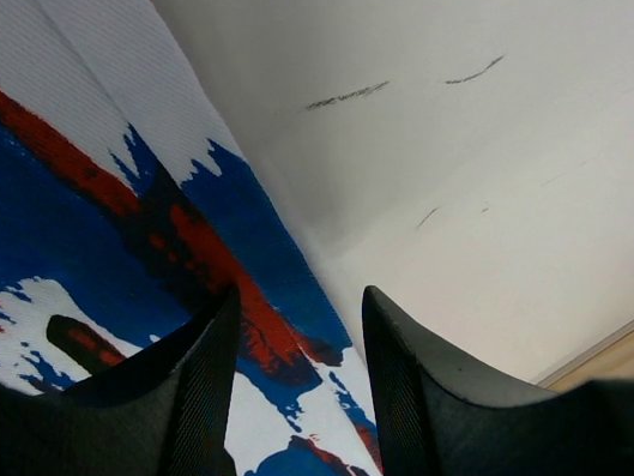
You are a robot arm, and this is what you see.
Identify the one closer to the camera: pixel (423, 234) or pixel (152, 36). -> Pixel (152, 36)
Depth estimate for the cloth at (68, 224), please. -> 4.3 in
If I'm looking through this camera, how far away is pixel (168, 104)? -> 4.0 in
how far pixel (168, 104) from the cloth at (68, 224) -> 1.5 in
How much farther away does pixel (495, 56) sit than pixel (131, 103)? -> 1.4 in
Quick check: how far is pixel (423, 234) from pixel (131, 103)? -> 4.4 in
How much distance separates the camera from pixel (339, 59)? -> 4.5 in
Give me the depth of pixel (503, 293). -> 9.3 in
